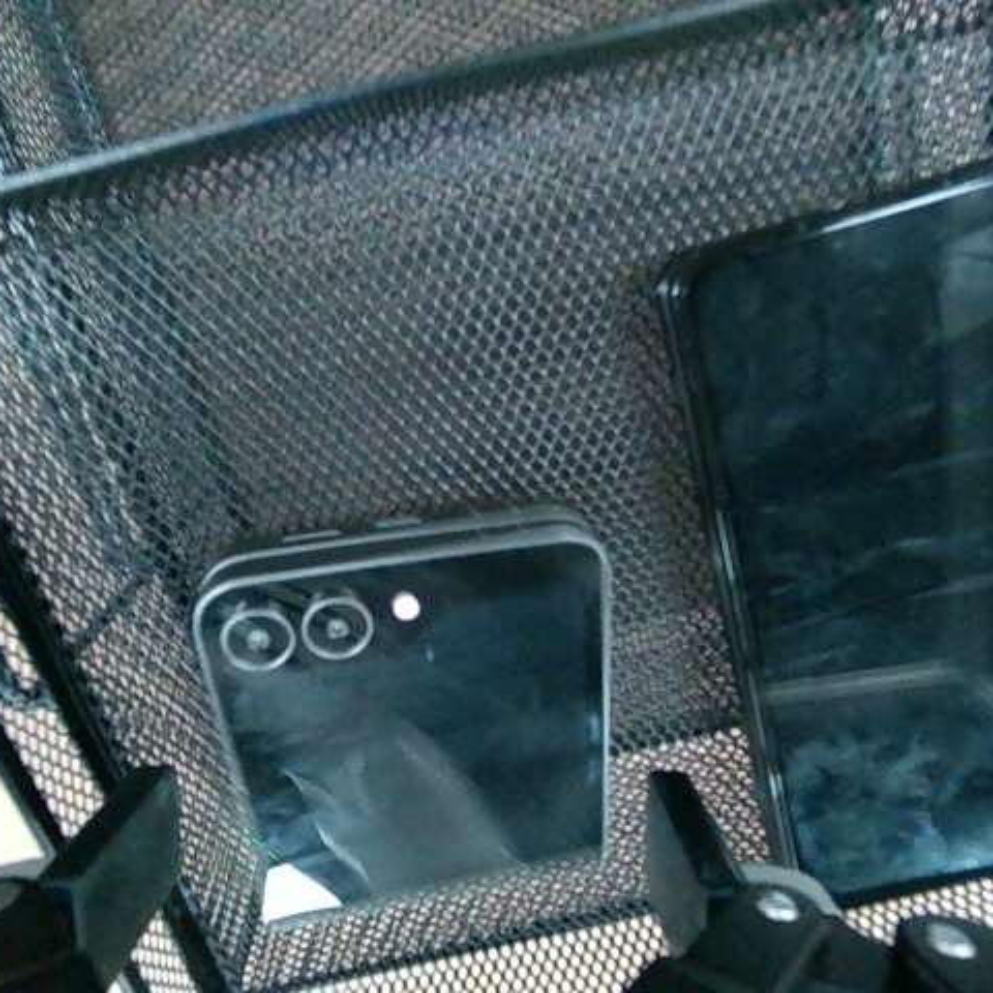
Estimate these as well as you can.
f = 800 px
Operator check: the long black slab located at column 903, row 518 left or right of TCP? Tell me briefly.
Right, judging by the image.

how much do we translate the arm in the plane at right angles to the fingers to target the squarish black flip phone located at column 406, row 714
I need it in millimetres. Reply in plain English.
Needs 2 millimeters to the left and 17 millimeters up to point at the squarish black flip phone located at column 406, row 714.

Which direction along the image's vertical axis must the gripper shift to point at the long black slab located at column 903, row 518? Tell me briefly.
Up, in the camera frame.

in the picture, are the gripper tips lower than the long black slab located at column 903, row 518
Yes.

